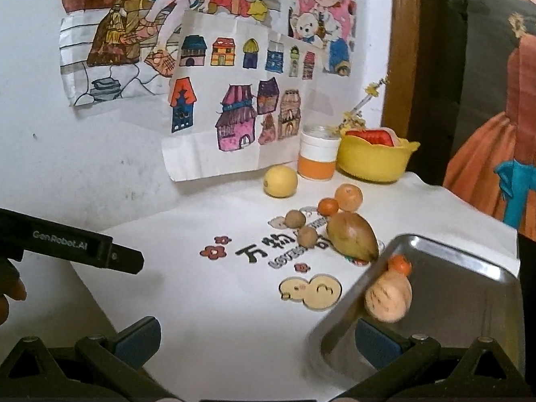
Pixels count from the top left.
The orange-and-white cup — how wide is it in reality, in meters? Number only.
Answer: 0.077
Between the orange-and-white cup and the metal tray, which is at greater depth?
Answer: orange-and-white cup
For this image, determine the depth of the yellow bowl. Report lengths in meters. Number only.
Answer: 0.583
